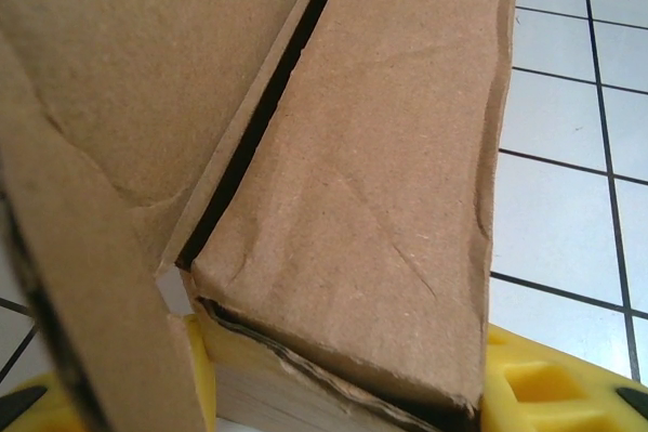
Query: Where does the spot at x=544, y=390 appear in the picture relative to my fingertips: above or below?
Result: below
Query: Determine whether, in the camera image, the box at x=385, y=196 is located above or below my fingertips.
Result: above
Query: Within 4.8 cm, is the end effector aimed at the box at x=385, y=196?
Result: yes
